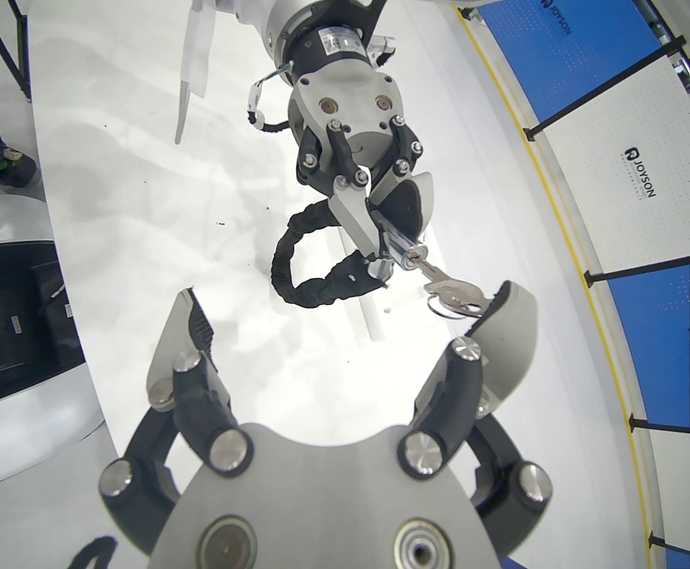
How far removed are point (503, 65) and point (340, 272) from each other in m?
3.36

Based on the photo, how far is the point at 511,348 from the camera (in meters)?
0.08

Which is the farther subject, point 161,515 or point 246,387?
point 246,387

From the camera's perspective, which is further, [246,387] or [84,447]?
[84,447]

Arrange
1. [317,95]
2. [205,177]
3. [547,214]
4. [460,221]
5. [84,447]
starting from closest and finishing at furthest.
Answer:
1. [317,95]
2. [205,177]
3. [84,447]
4. [460,221]
5. [547,214]

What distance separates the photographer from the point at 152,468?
0.231 ft

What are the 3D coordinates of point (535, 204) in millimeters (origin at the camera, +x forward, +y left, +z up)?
(2057, -1707, 630)

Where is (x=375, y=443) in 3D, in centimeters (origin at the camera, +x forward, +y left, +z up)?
(6.0, -1.0, -3.9)

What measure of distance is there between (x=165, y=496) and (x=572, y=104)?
316.8cm

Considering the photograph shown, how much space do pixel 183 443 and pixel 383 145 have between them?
0.42 m

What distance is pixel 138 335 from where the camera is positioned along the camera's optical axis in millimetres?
340

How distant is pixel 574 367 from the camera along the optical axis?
1.84 meters

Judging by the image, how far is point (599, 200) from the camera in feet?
6.64

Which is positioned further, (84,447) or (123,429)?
(84,447)

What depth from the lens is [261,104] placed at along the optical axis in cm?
48.5

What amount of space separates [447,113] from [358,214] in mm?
2147

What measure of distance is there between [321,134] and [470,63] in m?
2.94

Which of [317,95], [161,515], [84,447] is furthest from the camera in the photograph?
[84,447]

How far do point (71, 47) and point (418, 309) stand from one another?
74.5 cm

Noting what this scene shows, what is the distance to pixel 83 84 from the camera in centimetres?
35.9

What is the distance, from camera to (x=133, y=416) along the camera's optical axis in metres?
0.32

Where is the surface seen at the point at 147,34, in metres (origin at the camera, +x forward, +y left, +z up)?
(0.418, 0.328, 0.438)

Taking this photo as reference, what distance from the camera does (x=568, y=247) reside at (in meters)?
2.18
